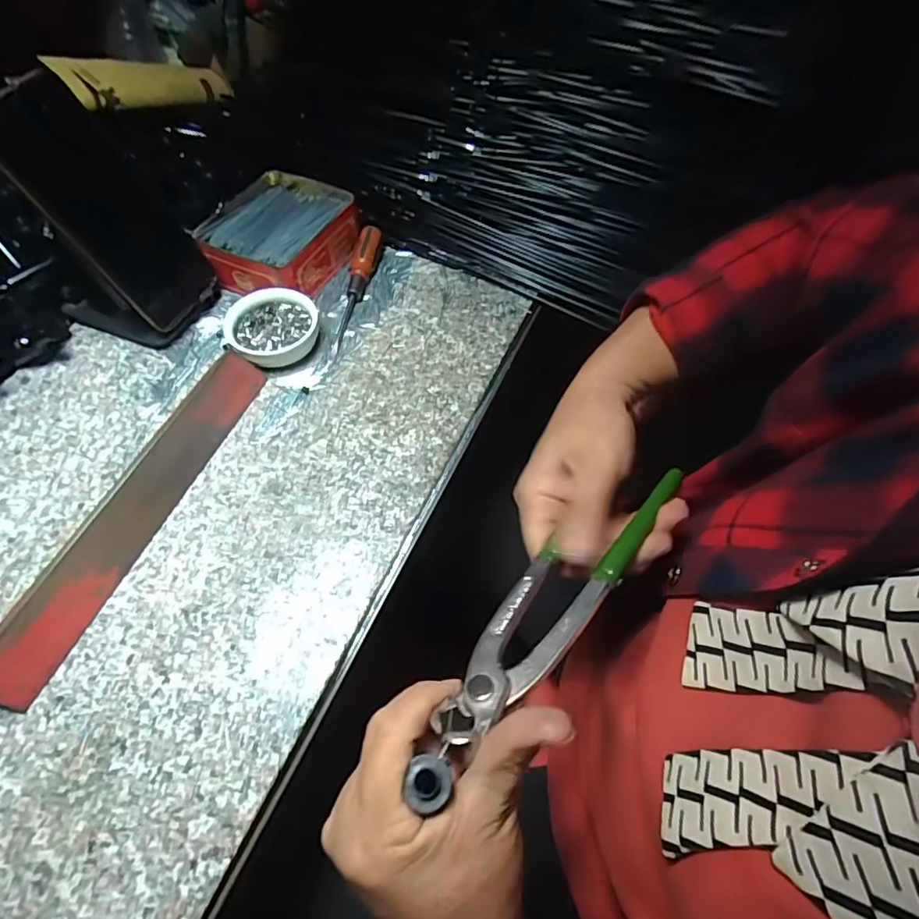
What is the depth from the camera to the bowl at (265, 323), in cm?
44.0
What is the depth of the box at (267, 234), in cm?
49.9
